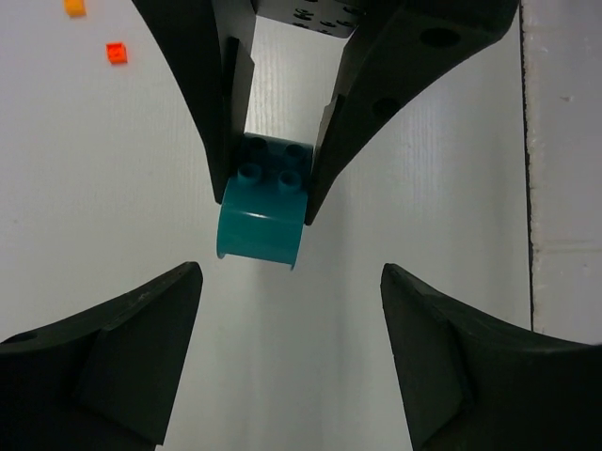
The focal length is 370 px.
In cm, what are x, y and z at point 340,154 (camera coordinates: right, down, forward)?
(1.3, -2.6, 12.6)

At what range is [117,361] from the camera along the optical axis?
0.086 meters

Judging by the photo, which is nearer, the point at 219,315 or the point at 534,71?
the point at 219,315

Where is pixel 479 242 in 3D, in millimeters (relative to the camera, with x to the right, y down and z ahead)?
(181, 13, 378)

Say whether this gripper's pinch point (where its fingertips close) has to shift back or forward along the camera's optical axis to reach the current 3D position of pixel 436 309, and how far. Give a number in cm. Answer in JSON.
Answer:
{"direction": "back", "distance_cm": 5.6}

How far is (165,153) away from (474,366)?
1.142 feet

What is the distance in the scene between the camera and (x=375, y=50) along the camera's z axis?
0.275ft

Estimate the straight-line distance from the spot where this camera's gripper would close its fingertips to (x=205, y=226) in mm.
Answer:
227

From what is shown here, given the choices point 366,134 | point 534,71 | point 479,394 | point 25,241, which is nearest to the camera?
point 479,394

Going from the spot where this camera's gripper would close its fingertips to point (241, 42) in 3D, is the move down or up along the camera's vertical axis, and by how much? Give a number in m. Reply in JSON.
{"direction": "up", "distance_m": 0.074}

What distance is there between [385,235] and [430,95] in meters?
0.154

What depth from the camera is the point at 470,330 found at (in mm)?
79

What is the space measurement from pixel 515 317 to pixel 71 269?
444mm

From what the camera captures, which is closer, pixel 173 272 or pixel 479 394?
pixel 479 394

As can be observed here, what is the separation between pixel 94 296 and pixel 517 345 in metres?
0.369

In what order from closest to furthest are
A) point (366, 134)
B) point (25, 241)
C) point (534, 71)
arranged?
point (366, 134) → point (25, 241) → point (534, 71)

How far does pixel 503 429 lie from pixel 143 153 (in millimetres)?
365

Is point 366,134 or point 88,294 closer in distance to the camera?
point 366,134

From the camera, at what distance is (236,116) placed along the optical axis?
0.130 metres

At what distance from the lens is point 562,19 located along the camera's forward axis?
39.2 centimetres

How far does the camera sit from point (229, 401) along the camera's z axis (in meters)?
0.352

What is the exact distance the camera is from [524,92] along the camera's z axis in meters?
0.390

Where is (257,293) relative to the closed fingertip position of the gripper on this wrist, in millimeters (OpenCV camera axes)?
(-39, 45, 209)

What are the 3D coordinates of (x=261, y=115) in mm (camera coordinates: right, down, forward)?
(-42, -115, 366)

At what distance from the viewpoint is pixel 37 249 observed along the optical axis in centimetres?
34.3

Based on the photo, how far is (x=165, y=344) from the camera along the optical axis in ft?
0.373

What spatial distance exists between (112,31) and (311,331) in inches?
13.95
